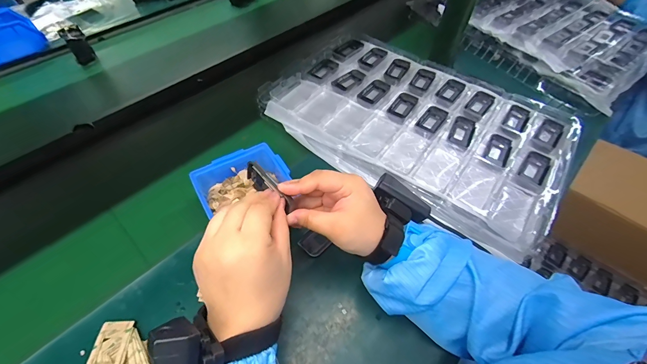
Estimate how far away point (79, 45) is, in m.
0.670
